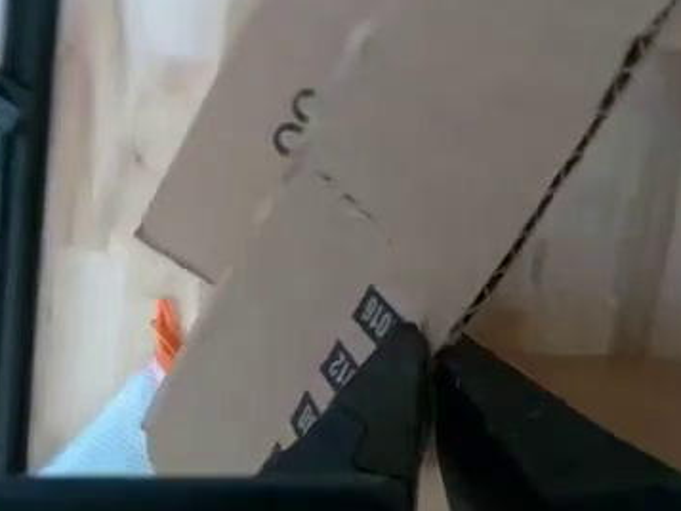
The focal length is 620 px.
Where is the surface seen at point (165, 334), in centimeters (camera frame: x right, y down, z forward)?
(-9.6, 4.4, 34.6)

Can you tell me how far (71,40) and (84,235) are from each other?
10.7 centimetres

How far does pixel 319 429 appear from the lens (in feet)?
0.22

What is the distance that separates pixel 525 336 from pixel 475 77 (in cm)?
23.2

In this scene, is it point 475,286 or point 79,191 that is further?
point 79,191

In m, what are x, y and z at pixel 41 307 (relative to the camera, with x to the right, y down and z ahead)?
(-0.173, 0.030, 0.366)

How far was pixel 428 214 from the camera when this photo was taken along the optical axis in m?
0.10

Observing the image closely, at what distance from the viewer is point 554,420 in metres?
0.07

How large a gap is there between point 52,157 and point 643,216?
316 mm

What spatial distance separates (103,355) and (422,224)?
305mm

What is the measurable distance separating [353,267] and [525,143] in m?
0.04

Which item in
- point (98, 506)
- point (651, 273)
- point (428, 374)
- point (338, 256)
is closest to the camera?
point (98, 506)

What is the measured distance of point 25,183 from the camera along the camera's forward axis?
0.35m

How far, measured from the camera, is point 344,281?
111 millimetres

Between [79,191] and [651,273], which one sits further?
[79,191]

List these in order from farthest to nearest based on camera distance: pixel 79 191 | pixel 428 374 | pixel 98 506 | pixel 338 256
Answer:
pixel 79 191
pixel 338 256
pixel 428 374
pixel 98 506

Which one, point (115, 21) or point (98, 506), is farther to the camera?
point (115, 21)

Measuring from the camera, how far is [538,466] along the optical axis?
59 mm

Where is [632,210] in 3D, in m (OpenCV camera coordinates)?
(0.141, -0.022, 0.290)

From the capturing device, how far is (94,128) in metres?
0.35

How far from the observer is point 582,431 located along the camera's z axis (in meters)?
0.07

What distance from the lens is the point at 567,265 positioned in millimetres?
300

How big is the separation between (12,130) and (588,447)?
13.76 inches
